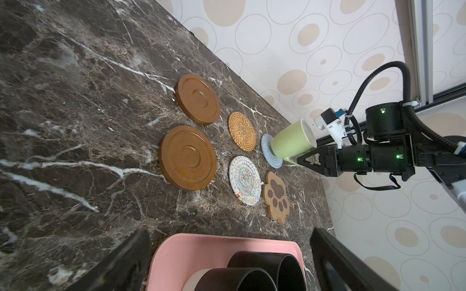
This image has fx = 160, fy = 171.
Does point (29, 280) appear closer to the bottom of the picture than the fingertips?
Yes.

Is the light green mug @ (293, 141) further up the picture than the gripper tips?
Yes.

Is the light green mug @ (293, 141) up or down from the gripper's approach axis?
Down.

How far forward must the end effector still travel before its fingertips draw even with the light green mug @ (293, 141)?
About 13.0 in.

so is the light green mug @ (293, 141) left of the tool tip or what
No.

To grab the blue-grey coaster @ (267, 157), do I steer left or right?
Right.

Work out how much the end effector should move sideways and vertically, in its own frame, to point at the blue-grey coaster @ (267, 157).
Right by 4.4 in, down by 6.0 in.

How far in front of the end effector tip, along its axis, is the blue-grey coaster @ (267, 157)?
About 13.7 in.

